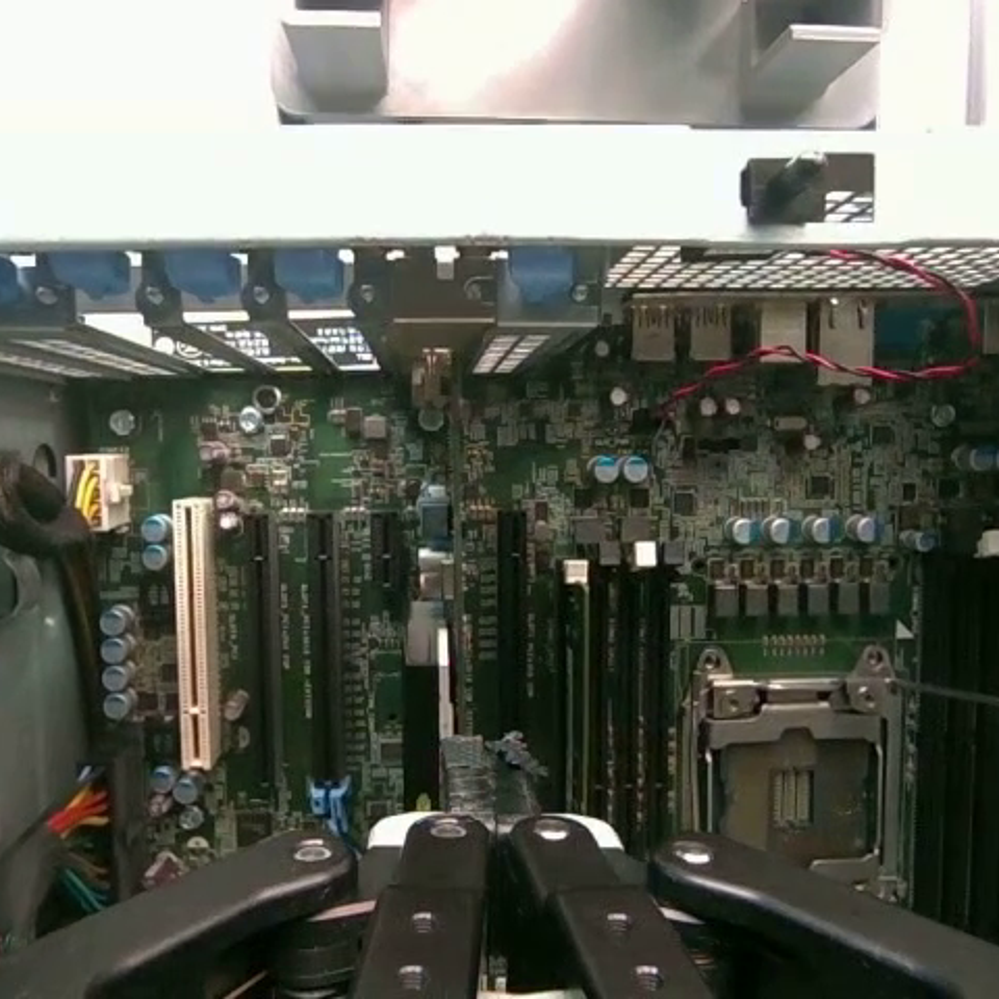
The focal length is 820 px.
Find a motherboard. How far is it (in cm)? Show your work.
Position in the image: (644, 592)
Edges: (101, 569), (922, 608)
Apparent span = sqrt((922 - 101)**2 + (608 - 569)**2) = 822 px
Physical span ~ 27.5 cm
Distance from the camera = focal length * physical span / apparent span = 820 * 27.5 / 822 = 27.4 cm
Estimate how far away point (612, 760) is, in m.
0.27
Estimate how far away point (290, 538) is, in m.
0.27
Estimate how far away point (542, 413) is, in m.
0.27
